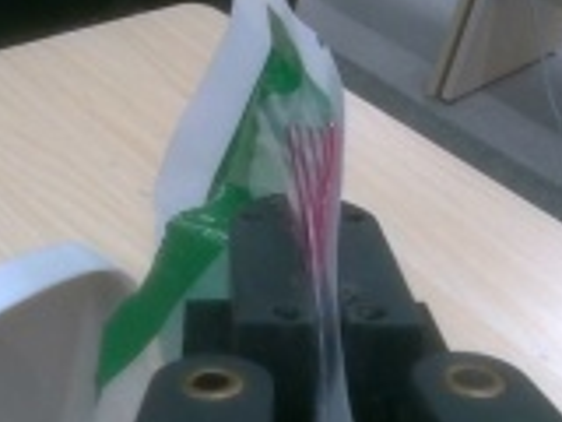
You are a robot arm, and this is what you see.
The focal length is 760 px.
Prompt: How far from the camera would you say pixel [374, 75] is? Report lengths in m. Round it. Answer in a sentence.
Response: Its depth is about 2.0m.

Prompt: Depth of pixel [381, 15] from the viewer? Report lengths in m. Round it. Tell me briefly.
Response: 2.2m, roughly.

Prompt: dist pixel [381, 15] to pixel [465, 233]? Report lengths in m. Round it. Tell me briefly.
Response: approx 1.9m

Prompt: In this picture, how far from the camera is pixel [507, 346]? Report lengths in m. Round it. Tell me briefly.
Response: 0.4m, roughly.

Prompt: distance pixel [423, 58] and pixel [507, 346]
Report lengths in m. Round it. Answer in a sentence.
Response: That's roughly 1.8m.

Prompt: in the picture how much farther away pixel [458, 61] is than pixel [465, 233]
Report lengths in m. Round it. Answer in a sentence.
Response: It's 1.4m farther away.

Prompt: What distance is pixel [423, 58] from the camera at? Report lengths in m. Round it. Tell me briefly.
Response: Depth: 2.1m.

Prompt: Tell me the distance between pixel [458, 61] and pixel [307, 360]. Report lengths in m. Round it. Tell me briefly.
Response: Roughly 1.8m in a straight line.

